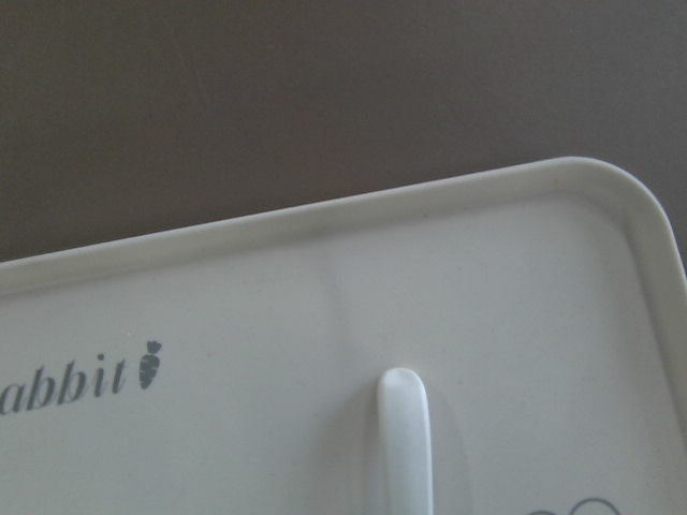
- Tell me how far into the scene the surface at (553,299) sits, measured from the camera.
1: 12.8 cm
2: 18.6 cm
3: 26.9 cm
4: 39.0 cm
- 2: 18.6 cm
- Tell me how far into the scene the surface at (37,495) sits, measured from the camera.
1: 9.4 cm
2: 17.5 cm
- 2: 17.5 cm
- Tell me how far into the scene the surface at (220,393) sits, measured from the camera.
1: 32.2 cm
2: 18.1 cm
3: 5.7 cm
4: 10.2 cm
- 2: 18.1 cm
